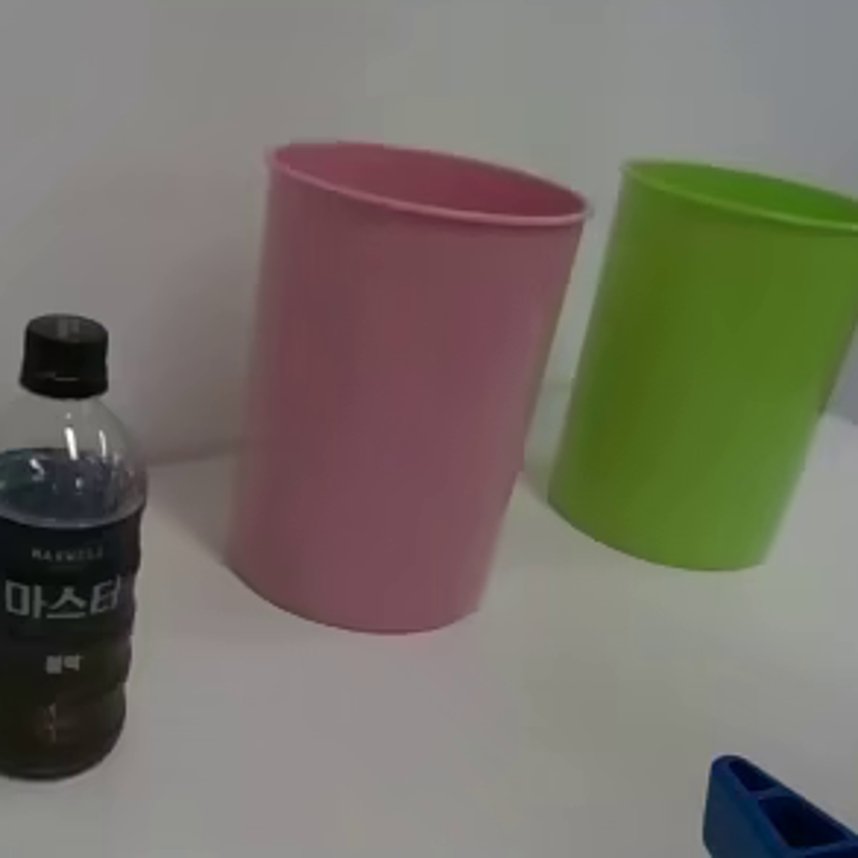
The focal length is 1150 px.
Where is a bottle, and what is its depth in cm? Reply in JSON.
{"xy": [57, 560], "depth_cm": 41.6}
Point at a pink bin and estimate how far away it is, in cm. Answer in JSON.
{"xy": [390, 388], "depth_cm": 54.3}
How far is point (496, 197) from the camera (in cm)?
63.9
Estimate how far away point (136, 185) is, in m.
0.65
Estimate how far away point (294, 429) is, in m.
0.57
